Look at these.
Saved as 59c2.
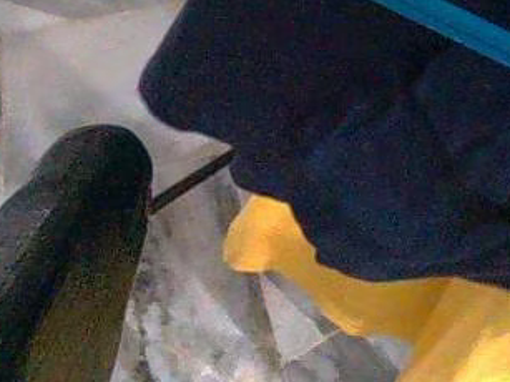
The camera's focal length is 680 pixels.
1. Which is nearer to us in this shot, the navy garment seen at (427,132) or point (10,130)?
the navy garment seen at (427,132)
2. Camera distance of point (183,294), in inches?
31.7 inches
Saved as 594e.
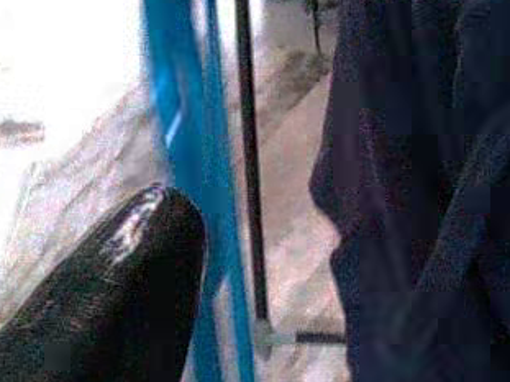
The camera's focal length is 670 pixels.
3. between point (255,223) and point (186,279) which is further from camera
point (255,223)
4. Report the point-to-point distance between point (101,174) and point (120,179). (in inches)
1.5 inches
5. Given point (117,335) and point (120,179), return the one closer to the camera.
point (117,335)
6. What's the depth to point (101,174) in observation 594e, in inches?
44.7 inches
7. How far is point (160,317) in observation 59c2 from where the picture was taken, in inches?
31.0 inches
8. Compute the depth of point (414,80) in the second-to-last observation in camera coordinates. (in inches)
9.9 inches
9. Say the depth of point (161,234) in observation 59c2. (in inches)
33.0 inches
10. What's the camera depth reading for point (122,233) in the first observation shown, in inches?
3.5 inches
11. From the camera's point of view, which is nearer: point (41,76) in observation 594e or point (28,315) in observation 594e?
point (28,315) in observation 594e
